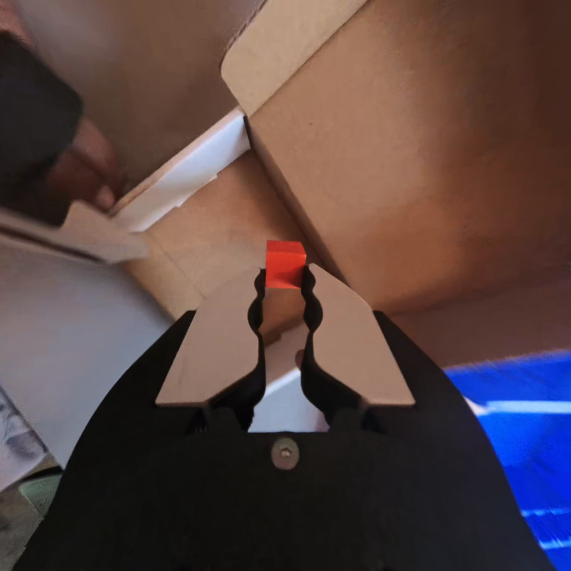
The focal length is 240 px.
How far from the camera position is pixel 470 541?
3.9 centimetres

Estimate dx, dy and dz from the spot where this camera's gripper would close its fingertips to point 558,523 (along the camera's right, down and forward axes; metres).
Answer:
(0.310, 0.279, 0.128)

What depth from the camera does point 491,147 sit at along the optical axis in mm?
93

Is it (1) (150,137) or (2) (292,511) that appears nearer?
(2) (292,511)

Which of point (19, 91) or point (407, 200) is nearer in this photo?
point (19, 91)

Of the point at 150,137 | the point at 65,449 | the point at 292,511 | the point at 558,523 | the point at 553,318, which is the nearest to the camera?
the point at 292,511

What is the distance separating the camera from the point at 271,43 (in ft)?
0.28

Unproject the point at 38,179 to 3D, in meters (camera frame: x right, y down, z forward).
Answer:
(-0.090, -0.038, 0.087)

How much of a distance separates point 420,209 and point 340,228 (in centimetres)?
3.8

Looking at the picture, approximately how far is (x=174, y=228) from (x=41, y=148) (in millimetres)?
102

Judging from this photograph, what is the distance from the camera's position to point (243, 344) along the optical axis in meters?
0.08

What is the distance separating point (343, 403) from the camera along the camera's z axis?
0.07 m

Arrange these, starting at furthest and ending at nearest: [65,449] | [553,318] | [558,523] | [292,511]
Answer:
[558,523], [65,449], [553,318], [292,511]

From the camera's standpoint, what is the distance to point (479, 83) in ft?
0.28

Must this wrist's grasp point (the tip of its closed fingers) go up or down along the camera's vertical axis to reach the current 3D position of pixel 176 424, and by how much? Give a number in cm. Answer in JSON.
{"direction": "down", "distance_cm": 4.2}

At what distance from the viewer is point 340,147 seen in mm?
106

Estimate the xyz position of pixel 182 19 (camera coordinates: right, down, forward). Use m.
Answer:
(-0.062, -0.161, 0.145)

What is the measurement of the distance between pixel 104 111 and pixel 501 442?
532mm

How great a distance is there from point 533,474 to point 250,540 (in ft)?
1.60

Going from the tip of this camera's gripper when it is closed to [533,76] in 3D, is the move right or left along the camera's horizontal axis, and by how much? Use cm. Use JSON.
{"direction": "right", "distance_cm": 8.3}

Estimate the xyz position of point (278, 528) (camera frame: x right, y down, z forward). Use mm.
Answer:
(-1, 41, 40)

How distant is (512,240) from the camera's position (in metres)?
0.11

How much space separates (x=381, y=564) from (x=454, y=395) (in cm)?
4.3

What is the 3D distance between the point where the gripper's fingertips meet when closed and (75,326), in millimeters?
187

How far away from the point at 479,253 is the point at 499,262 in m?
0.01

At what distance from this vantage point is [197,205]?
0.18m
